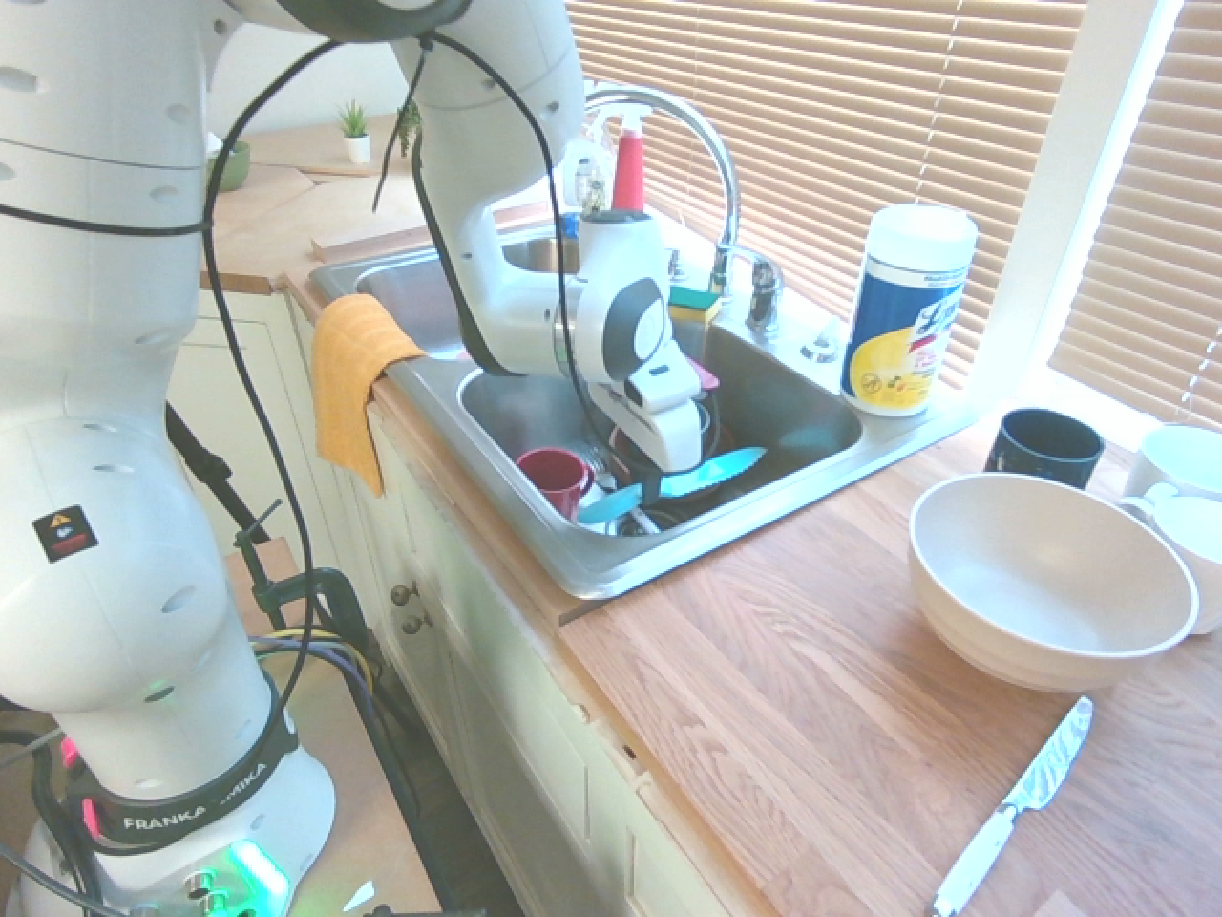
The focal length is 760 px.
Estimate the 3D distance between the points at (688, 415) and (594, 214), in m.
0.210
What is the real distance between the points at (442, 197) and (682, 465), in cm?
35.0
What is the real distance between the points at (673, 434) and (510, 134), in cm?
34.9
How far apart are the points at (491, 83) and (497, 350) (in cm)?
26.6
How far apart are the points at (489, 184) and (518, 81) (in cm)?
8.2
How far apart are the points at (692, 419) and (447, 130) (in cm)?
36.9
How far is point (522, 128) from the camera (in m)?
0.472
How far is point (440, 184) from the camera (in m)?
0.541
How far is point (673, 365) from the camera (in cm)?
75.3
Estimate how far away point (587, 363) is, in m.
0.652
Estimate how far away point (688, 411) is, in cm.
74.9
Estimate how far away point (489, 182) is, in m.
0.513
